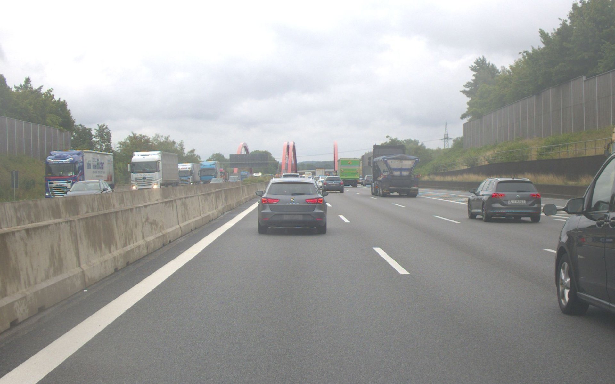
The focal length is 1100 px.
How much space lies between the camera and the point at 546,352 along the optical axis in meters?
9.38

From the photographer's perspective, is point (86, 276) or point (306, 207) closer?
point (86, 276)

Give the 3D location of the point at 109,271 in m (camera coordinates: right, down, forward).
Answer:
(-2.74, 1.16, 15.30)

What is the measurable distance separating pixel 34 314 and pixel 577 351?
529cm

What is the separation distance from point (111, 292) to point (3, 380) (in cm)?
571

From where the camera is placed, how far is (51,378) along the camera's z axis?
26.9ft

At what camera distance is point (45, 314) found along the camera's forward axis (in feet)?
38.0

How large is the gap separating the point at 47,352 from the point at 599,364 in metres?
4.55

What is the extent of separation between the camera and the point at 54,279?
40.3ft

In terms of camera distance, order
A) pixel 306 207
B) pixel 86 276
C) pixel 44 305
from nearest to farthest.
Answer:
pixel 44 305
pixel 86 276
pixel 306 207

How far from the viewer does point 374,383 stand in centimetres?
807

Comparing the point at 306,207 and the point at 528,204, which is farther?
the point at 528,204

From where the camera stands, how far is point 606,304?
1060 centimetres

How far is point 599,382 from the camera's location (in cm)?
817

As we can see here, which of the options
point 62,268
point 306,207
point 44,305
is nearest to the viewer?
point 44,305

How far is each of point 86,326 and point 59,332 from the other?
13.2 inches

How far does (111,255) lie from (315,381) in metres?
8.37

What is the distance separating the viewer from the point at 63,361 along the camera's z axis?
8864 millimetres

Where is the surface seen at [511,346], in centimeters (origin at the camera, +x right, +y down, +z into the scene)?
(185, 141, 986)

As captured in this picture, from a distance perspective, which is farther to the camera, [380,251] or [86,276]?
[380,251]

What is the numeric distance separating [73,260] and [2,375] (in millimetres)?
5248

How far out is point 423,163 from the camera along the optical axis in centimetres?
7333

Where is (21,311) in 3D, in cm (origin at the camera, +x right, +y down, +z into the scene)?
(-275, 119, 1062)
